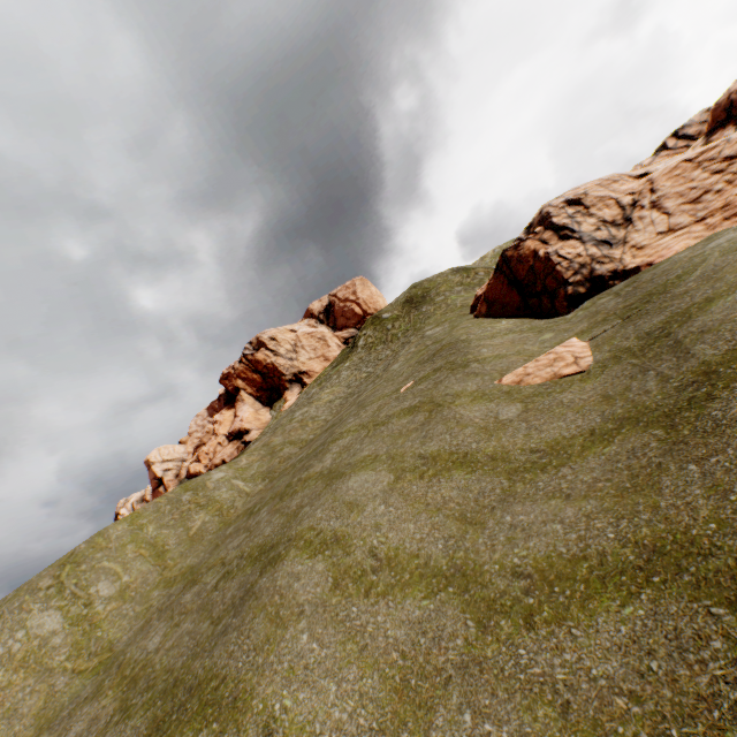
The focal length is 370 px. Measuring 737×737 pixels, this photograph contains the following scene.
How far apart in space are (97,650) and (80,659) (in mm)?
528

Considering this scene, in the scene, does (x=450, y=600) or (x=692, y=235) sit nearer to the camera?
(x=450, y=600)

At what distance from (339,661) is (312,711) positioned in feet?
2.35

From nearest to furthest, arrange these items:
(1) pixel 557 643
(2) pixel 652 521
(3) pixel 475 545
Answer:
(1) pixel 557 643
(2) pixel 652 521
(3) pixel 475 545

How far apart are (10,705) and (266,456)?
14921 mm

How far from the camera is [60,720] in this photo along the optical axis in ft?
33.4

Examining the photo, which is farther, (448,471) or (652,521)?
(448,471)

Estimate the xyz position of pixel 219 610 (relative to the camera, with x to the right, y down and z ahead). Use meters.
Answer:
(-3.85, 6.25, 9.51)

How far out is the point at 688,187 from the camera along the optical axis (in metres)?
15.4

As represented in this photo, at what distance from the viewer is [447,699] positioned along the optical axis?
15.3 feet

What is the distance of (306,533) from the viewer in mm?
9469

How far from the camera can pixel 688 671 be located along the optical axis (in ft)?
11.2

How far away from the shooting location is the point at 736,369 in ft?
19.2

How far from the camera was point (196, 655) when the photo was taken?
8.29 metres

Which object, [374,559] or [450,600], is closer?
[450,600]

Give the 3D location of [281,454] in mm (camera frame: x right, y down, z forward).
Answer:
(-5696, 5620, 24141)

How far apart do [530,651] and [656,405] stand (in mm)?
4886

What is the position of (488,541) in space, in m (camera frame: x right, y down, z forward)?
(2.21, 3.18, 6.77)

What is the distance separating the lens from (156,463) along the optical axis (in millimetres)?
55188

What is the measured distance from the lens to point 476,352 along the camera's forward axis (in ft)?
54.2

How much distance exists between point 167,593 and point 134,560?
155 inches

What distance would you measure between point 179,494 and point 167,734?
16.9 m

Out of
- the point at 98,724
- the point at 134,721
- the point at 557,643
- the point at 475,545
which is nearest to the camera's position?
the point at 557,643
